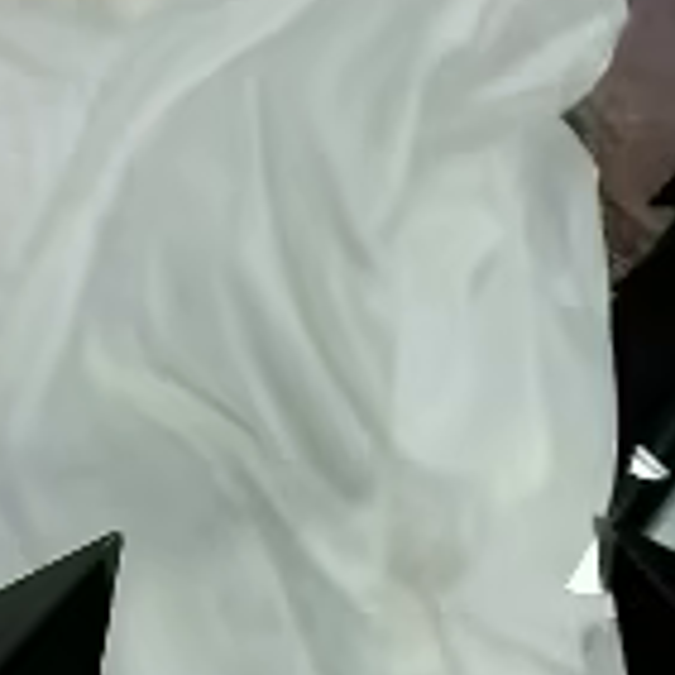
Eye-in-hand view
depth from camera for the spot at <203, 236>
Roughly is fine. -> 34 cm
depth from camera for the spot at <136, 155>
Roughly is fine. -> 34 cm
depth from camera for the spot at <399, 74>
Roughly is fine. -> 37 cm
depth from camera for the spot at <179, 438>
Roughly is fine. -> 33 cm
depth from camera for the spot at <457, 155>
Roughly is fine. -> 38 cm
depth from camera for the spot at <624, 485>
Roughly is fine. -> 40 cm
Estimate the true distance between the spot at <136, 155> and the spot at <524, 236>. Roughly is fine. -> 13 cm
